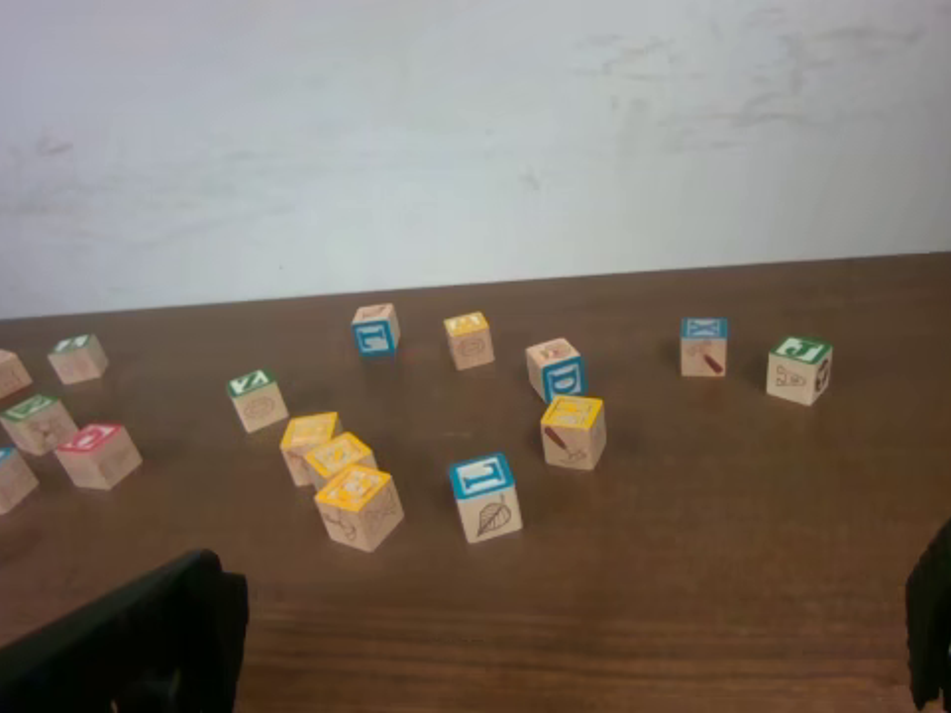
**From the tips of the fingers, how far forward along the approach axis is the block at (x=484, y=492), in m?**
0.198 m from the fingertips.

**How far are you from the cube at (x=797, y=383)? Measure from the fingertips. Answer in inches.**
Around 14.1 in, I'd say.

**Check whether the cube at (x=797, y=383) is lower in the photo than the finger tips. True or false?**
False.

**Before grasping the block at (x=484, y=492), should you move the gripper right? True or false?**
false

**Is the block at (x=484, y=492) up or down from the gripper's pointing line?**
It's down.

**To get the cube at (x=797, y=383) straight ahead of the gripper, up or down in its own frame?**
You'd move down.

